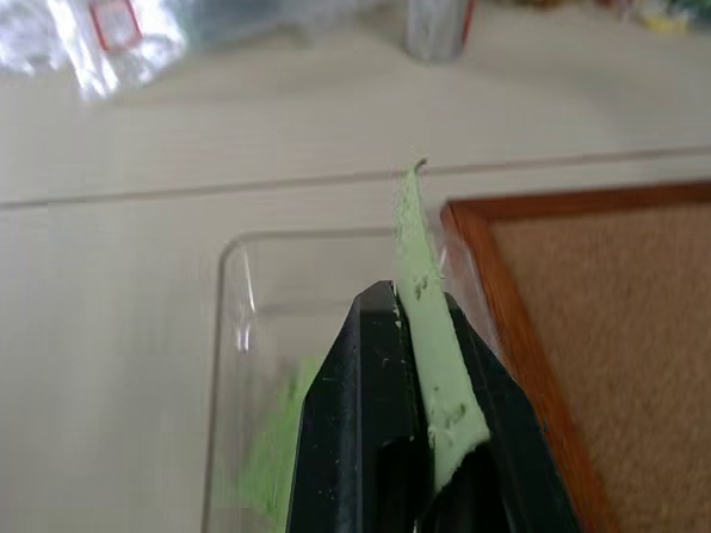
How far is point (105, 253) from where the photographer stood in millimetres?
245

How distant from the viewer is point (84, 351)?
21.3 centimetres

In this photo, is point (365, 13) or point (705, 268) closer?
point (705, 268)

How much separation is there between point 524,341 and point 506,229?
0.226ft

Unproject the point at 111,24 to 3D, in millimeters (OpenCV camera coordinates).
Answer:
(-165, -164, 313)

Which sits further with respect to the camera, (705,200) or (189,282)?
(705,200)

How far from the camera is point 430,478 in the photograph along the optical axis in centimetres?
6.1

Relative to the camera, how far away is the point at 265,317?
0.732 feet

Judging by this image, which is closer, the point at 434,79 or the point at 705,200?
the point at 705,200

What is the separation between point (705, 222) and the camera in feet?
0.88

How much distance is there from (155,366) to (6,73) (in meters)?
0.28

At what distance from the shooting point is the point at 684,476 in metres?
0.19

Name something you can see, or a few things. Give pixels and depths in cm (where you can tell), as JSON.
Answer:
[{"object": "clear box", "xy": [241, 330]}, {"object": "green note", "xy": [430, 330], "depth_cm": 7.1}]

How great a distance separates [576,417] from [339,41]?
0.31 meters

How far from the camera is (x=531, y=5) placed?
16.38 inches

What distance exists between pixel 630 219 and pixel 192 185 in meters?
0.25

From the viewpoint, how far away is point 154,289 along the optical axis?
233 mm

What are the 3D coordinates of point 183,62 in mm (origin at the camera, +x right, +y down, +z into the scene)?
(-127, -151, 343)
